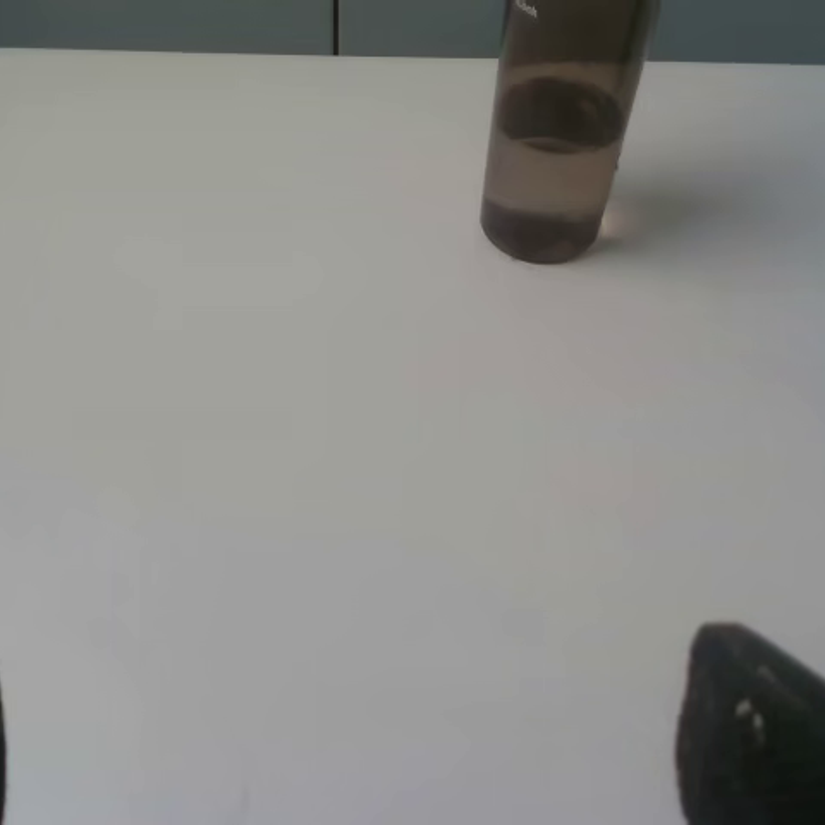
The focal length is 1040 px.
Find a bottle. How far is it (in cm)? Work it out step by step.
Location: (554, 155)
Edge pixels: (493, 117), (622, 135)
Size in pixels = √((622 − 493)² + (135 − 117)²) = 130 px
True size ≈ 5.4 cm
Depth = focal length × true size / size in pixels = 1040 × 5.4 / 130 = 43.2 cm
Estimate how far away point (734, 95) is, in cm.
57.2
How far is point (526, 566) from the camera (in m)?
0.359
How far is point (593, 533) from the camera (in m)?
0.368
